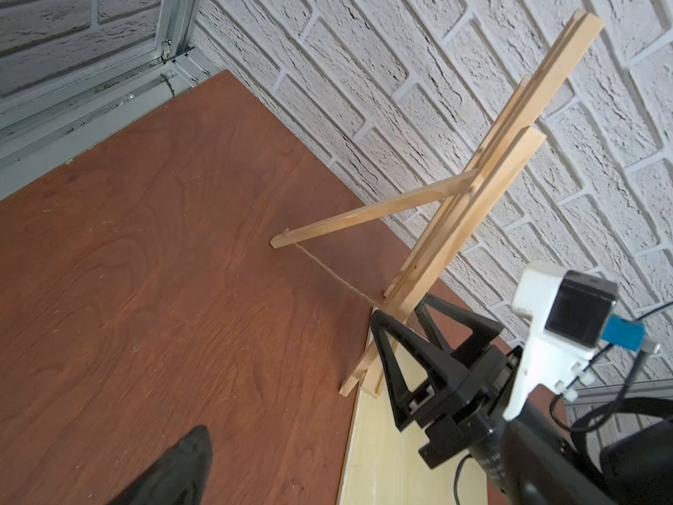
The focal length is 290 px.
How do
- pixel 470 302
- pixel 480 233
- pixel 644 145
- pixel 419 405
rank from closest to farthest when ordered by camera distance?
pixel 419 405, pixel 644 145, pixel 480 233, pixel 470 302

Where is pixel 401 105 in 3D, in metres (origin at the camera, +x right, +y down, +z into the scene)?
(0.102, -0.209, 0.454)

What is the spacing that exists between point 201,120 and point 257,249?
0.187 m

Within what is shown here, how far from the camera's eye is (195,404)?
293 millimetres

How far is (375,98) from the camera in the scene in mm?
459

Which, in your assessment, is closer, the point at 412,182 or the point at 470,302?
the point at 412,182

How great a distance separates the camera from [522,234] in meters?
0.525

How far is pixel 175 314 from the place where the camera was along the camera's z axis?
12.41 inches

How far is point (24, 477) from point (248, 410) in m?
0.160

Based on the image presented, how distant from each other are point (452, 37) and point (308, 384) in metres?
0.453

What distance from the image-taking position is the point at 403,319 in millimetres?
265

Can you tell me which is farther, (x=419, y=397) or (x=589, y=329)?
(x=419, y=397)

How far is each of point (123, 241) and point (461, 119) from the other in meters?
0.455

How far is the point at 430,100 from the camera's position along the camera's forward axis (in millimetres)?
435

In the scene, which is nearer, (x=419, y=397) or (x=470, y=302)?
(x=419, y=397)

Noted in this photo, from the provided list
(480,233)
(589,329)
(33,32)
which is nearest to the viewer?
(589,329)

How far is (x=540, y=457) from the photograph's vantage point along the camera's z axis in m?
0.070

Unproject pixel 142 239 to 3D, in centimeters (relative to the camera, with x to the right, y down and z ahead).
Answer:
(-20.1, -1.1, 32.7)

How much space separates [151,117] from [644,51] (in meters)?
0.594

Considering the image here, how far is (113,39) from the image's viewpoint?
1.332 ft

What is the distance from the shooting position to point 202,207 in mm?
379

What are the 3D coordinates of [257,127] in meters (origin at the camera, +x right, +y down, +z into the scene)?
(-0.122, -0.184, 0.486)

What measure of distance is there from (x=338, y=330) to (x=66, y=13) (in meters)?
0.439
